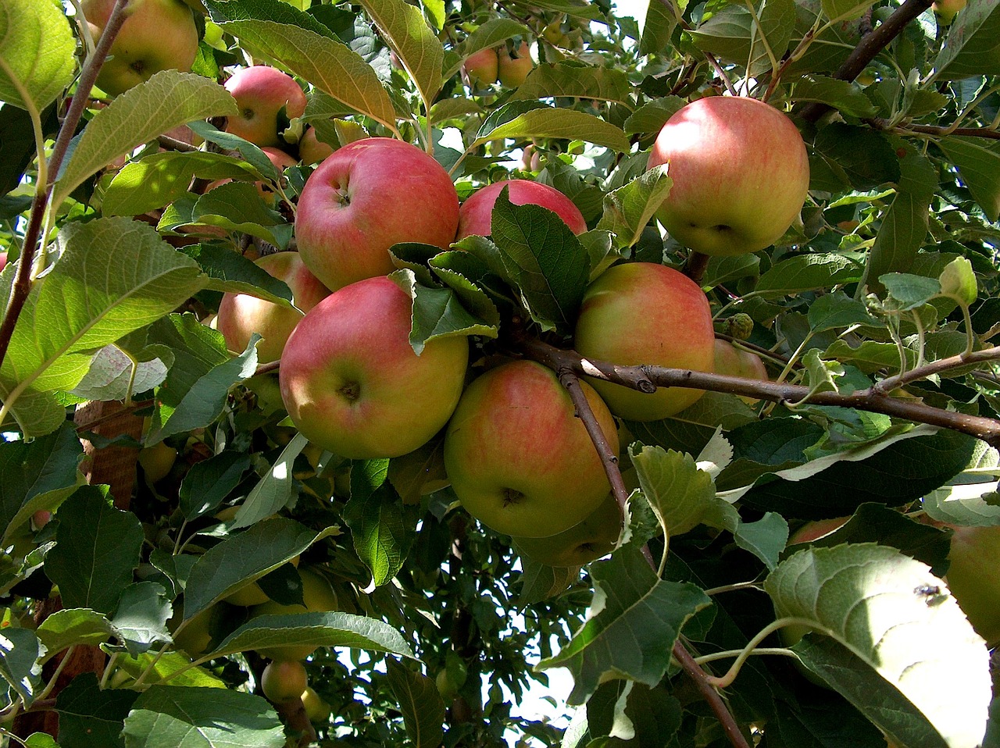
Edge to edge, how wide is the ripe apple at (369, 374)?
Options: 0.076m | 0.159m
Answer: 0.076m
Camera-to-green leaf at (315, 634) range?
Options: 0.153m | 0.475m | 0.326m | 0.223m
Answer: 0.475m
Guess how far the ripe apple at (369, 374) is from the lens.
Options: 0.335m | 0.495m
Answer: 0.495m
